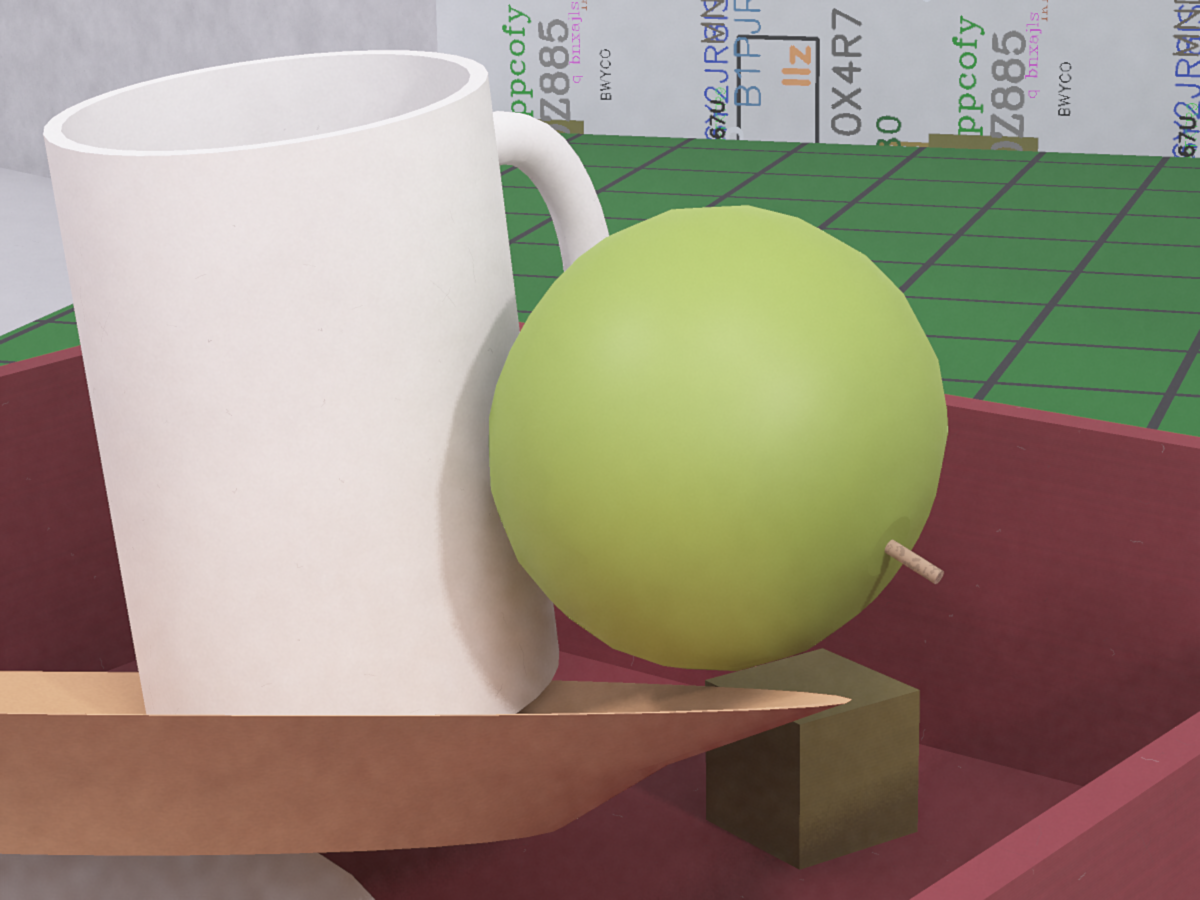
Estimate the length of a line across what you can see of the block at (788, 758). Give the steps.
Actual size ≈ 4.0 cm
Opposite edges: (706, 759), (918, 758)
Size in the image = √((918 - 706)² + (759 - 758)²) = 212 px
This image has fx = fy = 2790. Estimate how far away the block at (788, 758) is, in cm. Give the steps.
Depth = focal length × actual size / size in the image = 2790 × 4.0 / 212 = 52.6 cm
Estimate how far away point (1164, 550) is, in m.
0.52
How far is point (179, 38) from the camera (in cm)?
481.8
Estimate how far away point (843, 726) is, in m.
0.51
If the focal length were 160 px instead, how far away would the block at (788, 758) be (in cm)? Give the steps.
Depth = focal length × actual size / size in the image = 160 × 4.0 / 212 = 3.0 cm
